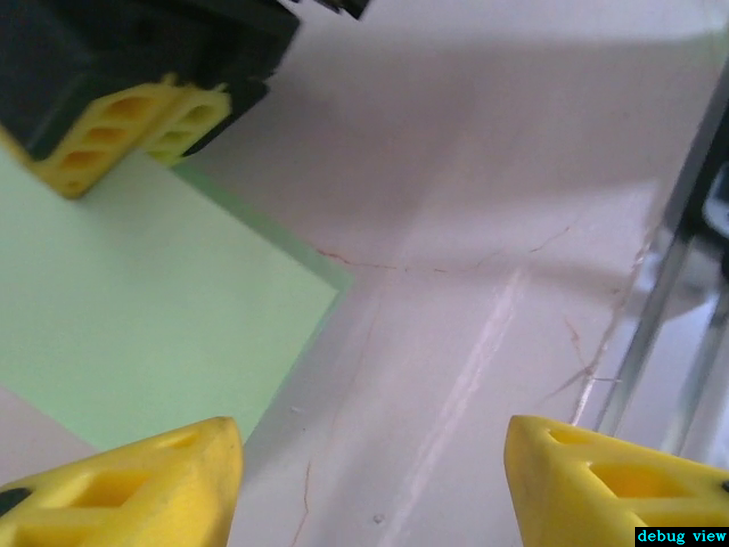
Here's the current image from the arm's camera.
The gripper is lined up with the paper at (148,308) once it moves 6.8 centimetres left and 0.3 centimetres up.
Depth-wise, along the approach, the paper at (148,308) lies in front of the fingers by 4.9 centimetres.
